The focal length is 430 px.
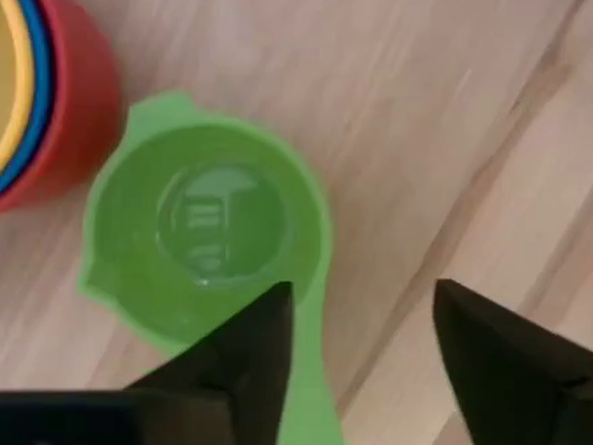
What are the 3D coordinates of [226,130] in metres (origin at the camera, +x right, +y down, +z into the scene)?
(-0.021, -0.028, 0.135)

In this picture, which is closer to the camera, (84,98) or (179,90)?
(84,98)

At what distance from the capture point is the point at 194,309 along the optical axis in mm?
153

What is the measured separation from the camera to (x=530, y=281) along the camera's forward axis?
17.7cm

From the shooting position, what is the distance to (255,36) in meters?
0.16

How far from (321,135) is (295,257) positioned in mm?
47

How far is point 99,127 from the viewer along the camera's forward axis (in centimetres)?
13.9

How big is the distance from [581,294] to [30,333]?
229 mm

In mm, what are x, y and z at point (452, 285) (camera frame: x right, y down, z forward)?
(36, 15, 98)

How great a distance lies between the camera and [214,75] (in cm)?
16.2

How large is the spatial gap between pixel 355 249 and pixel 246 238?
4.4 centimetres

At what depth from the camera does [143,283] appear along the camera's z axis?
148 millimetres

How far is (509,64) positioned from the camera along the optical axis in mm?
164

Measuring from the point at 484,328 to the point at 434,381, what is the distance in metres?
0.12

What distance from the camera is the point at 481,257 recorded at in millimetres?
175

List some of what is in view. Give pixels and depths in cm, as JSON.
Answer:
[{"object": "red cup", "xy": [86, 102], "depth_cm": 12.4}, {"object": "green measuring cup", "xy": [209, 231], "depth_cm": 16.3}]

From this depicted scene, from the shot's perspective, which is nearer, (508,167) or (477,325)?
(477,325)

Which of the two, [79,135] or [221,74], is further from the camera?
[221,74]
